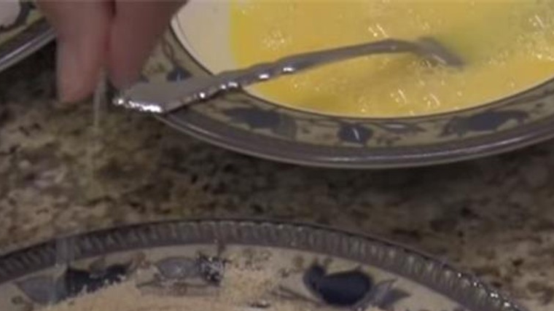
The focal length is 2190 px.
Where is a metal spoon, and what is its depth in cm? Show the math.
Position in the image: (273, 71)
Endpoints: (113, 102), (442, 43)
Size in the image = √((442 − 113)² + (102 − 43)²) = 334 px
Real size ≈ 13.4 cm
Depth = focal length × real size / size in the image = 2190 × 13.4 / 334 = 87.9 cm
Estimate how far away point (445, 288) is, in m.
0.783
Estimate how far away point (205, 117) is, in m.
0.859
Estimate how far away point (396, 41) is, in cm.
90.9
